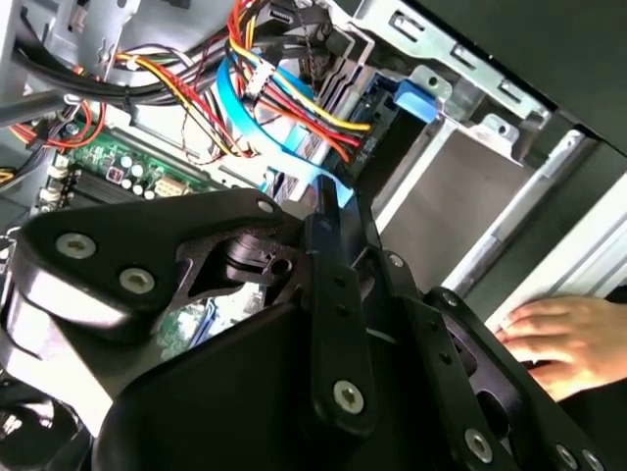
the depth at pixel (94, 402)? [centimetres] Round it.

6 centimetres.

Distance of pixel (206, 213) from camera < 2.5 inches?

Nope.

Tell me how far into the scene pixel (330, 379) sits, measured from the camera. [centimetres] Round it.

7 centimetres.

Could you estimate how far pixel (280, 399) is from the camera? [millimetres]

68 millimetres.

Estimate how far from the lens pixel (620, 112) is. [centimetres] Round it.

14 centimetres.

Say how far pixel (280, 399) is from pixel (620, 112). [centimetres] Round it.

16 centimetres.

